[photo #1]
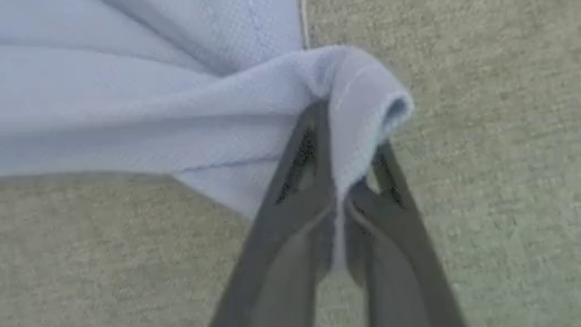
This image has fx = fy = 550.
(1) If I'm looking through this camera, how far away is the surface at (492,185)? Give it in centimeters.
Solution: 11.2 cm
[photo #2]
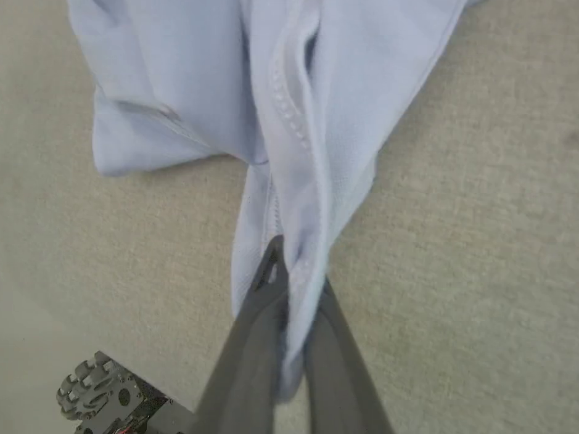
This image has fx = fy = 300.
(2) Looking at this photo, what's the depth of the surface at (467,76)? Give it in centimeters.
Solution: 12.4 cm
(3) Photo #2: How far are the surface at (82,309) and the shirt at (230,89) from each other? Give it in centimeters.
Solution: 17.9 cm
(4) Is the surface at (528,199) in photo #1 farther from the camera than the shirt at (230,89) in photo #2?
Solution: no
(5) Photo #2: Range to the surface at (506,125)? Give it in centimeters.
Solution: 11.7 cm
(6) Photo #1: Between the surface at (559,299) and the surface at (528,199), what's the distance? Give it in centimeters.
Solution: 2.2 cm
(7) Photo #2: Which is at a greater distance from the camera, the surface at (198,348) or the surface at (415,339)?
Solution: the surface at (198,348)
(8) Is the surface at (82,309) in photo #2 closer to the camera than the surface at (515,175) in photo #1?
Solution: no
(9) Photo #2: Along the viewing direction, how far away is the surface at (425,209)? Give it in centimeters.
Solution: 12.4 cm
